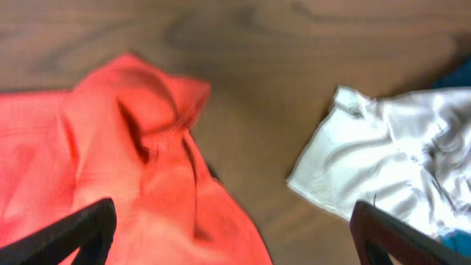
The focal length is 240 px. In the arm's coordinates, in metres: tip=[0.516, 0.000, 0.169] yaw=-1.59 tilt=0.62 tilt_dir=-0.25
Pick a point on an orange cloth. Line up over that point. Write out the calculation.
Orange cloth: pixel (98, 143)
Where the gripper would land: (207, 189)
Error right in the picture ≈ -0.102 m
Error up in the picture ≈ 0.042 m
Picture right, in the arm's axes = (cos(yaw), sin(yaw)) = (cos(-1.59), sin(-1.59)) = (-0.019, -1.000)
Picture up, in the arm's axes = (-sin(yaw), cos(yaw)) = (1.000, -0.019)
Move = error right * picture right + error up * picture up = -0.102 * (-0.019, -1.000) + 0.042 * (1.000, -0.019) = (0.044, 0.101) m
New position = tip + move = (0.516, 0.000) + (0.044, 0.101) = (0.560, 0.101) m
Length of the move = sqrt(0.044^2 + 0.101^2) = 0.110 m
Lined up to begin with (within 0.02 m)? 0.110 >= 0.02, so no
